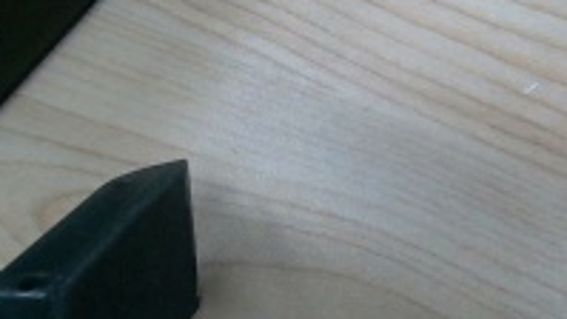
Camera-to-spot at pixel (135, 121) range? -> 12.3 centimeters
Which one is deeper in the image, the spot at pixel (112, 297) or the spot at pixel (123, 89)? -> the spot at pixel (123, 89)
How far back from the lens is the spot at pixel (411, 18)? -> 12.6 centimeters
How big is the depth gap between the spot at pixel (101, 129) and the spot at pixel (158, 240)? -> 4.0 centimeters
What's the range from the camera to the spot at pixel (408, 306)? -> 9.8 centimeters
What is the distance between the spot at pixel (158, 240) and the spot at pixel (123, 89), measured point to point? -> 5.2 centimeters
